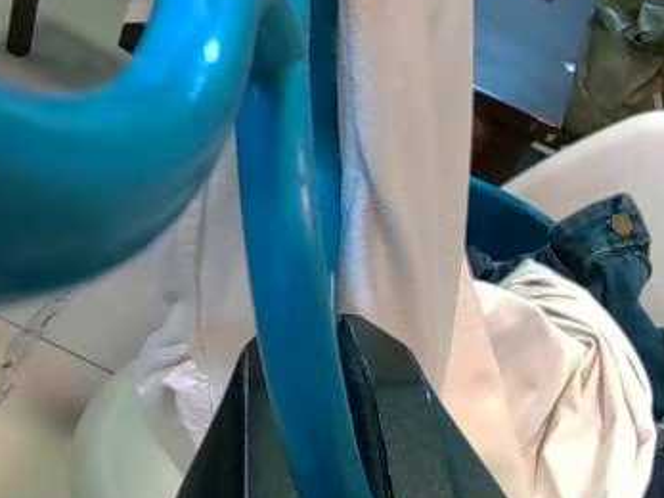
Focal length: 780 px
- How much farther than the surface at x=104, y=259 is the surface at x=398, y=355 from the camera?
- Around 0.033 metres, I think.
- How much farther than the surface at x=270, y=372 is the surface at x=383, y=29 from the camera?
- Around 0.033 metres, I think.
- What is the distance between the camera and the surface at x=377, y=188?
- 0.108 metres, roughly.
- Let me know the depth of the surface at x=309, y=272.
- Looks like 0.068 metres.
